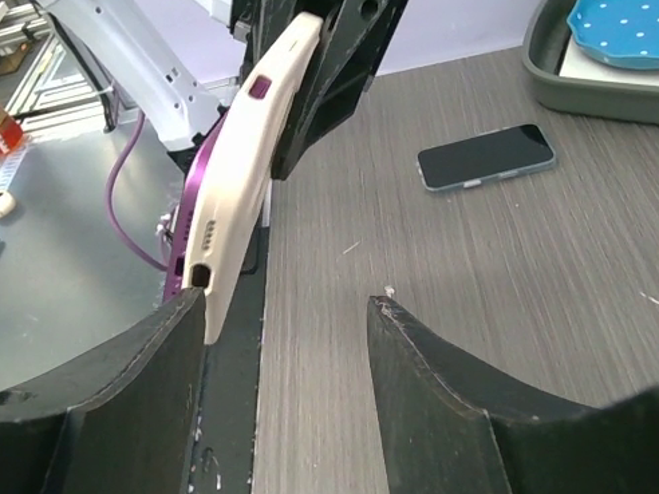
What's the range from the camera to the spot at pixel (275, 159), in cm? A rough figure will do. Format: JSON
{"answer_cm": 23}

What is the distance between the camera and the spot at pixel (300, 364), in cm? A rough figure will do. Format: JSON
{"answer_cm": 52}

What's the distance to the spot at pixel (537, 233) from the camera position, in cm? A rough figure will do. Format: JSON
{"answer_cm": 56}

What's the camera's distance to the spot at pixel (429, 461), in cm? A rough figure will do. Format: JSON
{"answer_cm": 8}

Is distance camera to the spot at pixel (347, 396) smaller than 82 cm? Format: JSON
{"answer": true}

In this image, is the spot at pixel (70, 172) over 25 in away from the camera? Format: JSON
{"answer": true}

